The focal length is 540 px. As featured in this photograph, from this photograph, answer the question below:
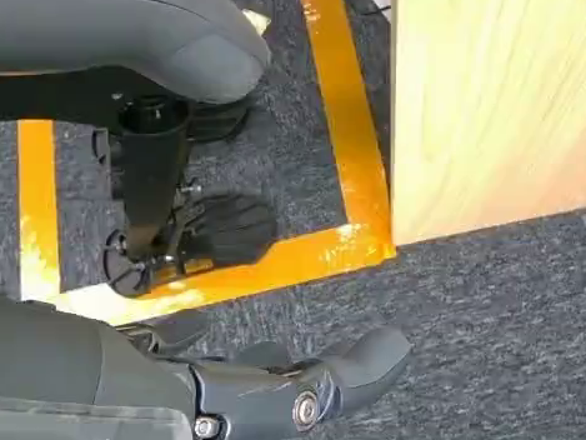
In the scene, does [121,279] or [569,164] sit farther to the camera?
[121,279]

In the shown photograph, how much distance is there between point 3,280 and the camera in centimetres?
99.5

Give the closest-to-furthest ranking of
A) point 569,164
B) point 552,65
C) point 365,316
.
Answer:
point 552,65 < point 569,164 < point 365,316

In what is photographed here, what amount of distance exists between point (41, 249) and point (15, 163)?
0.203 metres

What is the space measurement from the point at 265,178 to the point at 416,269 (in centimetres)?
30.1

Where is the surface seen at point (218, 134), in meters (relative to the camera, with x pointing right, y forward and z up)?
(-0.137, 0.976, 0.156)

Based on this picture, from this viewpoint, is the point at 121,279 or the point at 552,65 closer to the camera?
the point at 552,65

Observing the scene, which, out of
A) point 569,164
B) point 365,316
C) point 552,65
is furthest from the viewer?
point 365,316

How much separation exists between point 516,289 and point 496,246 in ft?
0.228

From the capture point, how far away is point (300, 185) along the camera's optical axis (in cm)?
94.1

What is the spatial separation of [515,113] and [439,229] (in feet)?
1.124

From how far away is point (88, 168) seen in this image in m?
1.046

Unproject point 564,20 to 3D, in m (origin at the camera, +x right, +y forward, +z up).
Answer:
(0.186, 0.375, 0.137)

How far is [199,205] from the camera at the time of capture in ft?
3.045

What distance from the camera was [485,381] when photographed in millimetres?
791

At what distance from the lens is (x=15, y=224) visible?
1.028 m

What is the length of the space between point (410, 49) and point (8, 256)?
0.914 metres

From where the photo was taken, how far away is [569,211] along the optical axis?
2.796 ft

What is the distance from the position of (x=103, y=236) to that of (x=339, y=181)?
1.473ft

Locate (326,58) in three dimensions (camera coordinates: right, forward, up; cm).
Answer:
(6.3, 101.7, 30.5)

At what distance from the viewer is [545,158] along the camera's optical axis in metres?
0.617

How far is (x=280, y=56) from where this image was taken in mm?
1030

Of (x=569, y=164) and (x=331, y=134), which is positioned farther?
(x=331, y=134)
